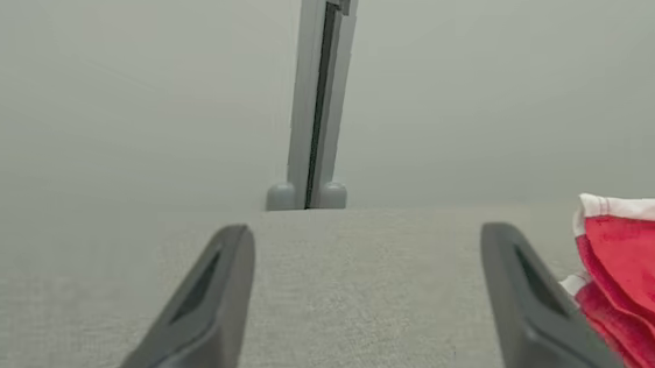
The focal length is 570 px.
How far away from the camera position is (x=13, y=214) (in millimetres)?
706

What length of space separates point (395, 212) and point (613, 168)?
614mm

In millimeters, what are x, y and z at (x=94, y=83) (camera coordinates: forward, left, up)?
(663, 257, 112)

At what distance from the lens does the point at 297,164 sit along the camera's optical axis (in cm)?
77.4

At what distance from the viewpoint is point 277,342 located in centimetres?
29.4

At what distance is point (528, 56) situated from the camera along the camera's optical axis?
2.555 feet

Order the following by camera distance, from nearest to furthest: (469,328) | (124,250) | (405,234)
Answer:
(469,328) < (124,250) < (405,234)

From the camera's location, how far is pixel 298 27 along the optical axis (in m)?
0.692

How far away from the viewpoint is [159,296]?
1.072 feet

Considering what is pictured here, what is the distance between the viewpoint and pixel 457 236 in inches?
16.78

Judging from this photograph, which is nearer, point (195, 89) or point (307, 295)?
point (307, 295)

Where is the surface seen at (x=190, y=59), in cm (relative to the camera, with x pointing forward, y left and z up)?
(67.8, 15.5, 14.2)

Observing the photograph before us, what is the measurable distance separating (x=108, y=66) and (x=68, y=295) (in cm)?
39.6

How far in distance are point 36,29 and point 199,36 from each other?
6.49 inches

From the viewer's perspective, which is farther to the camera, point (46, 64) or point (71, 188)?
point (71, 188)

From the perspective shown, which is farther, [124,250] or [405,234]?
[405,234]

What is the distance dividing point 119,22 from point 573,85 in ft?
2.010

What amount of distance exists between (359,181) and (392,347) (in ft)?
1.707

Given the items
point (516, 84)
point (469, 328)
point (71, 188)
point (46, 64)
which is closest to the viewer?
point (469, 328)

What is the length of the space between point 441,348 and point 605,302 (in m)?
0.100

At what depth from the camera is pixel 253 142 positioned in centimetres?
74.2

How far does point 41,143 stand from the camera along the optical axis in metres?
0.678

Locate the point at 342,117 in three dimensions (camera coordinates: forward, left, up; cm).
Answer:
(76.0, -2.1, 8.8)
